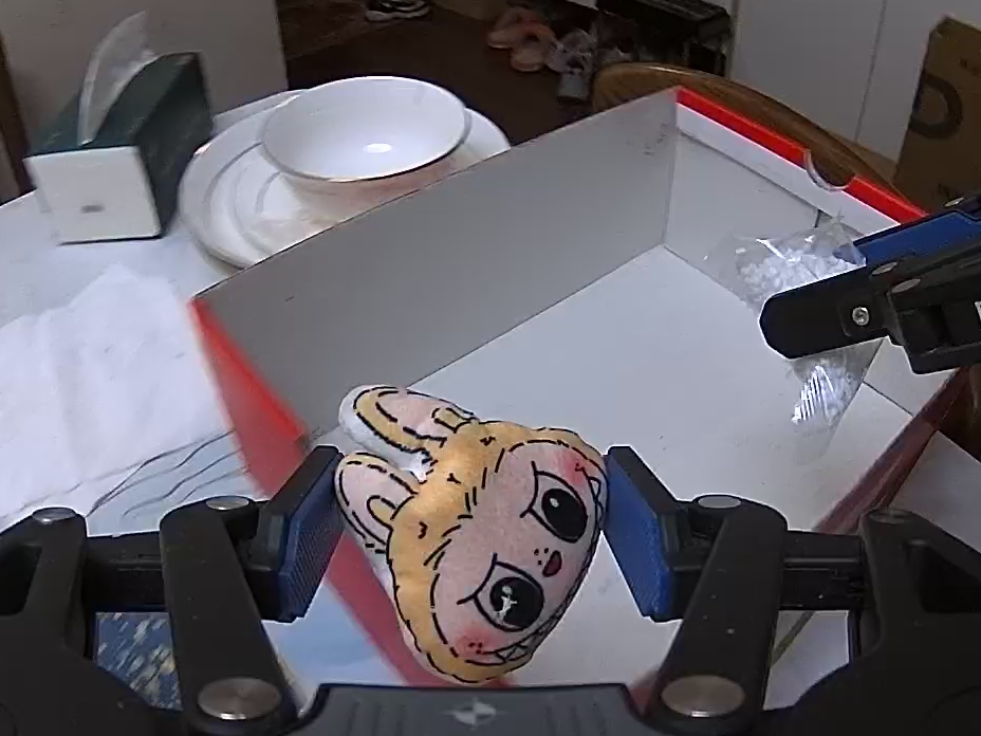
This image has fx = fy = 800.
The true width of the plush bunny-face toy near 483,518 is 44 mm.
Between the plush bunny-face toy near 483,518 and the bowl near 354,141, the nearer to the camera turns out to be the plush bunny-face toy.
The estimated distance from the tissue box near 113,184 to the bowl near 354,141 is 164 mm.
